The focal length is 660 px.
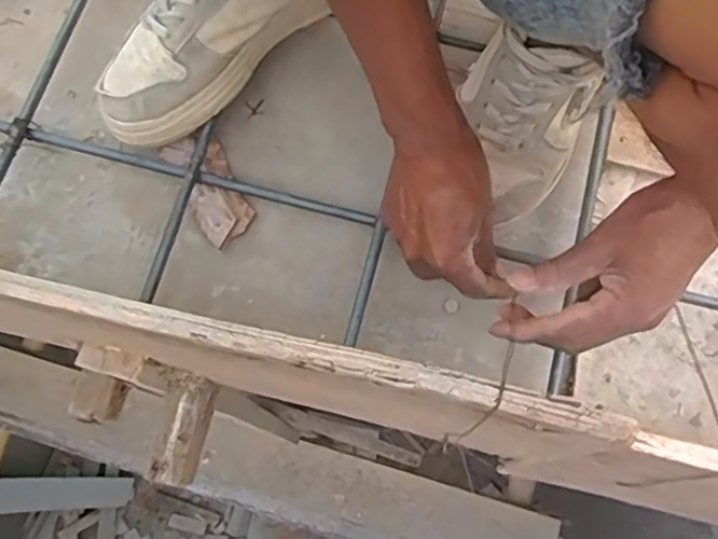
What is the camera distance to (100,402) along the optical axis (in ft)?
2.138

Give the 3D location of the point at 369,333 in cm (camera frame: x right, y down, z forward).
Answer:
(0.9, 5.3, 54.8)

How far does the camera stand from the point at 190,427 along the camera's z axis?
639 millimetres

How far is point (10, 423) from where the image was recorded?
7.675ft

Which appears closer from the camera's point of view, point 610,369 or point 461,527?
point 610,369

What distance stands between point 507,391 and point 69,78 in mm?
498

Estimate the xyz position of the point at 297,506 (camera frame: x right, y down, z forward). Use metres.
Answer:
(-0.208, 0.793, 2.209)

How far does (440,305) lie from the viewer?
554 millimetres

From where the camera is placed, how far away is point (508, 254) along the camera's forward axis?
1.690 ft

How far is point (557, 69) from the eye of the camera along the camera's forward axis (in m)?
0.487

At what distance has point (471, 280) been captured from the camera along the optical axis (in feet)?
1.497

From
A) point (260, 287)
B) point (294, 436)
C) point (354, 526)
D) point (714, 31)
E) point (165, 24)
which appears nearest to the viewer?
point (714, 31)

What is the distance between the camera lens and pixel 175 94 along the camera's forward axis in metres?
0.523

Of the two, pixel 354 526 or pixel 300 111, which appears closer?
pixel 300 111

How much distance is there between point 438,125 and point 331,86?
0.215 m

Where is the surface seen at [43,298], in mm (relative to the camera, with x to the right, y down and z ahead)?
(-179, 16, 373)

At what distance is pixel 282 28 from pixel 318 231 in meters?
0.175

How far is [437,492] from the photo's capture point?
2.260 m

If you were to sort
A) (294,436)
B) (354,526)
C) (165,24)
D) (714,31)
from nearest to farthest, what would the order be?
(714,31), (165,24), (294,436), (354,526)

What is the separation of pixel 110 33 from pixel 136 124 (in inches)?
6.23

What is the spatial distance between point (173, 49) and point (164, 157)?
9.7cm

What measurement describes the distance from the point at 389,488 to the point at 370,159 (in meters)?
1.822

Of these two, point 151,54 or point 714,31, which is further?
point 151,54
